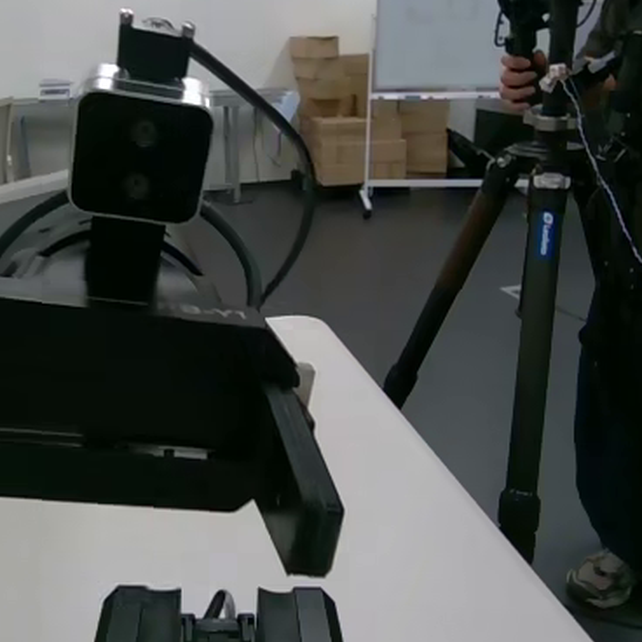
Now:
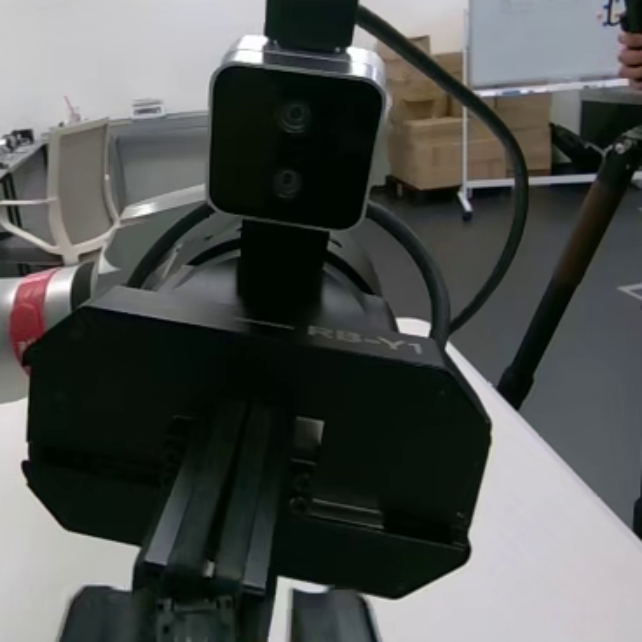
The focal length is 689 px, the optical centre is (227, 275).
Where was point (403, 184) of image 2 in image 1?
[309, 178]
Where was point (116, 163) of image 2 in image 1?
[19, 144]
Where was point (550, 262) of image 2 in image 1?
[441, 262]
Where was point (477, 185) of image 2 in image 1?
[377, 184]
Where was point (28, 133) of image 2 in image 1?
out of view
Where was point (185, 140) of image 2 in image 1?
hidden
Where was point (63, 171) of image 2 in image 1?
out of view
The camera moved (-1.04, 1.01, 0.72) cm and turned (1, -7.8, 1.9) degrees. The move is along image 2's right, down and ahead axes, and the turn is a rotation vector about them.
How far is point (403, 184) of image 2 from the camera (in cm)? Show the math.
Match in image 1: (309, 178)
Lens distortion: small
Without the rotation = (309, 178) rotated by (-1, 7.8, -1.9) degrees = (403, 184)
Shift in x = 403 - 403 = 0 px, too small to triangulate
Depth ≈ 488.8 cm
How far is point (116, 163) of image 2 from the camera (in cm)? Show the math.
Match in image 1: (19, 144)
Lens distortion: small
Without the rotation = (19, 144) rotated by (-1, 7.8, -1.9) degrees = (115, 166)
Shift in y = 166 - 163 = 3 px, too small to triangulate
Depth ≈ 466.5 cm
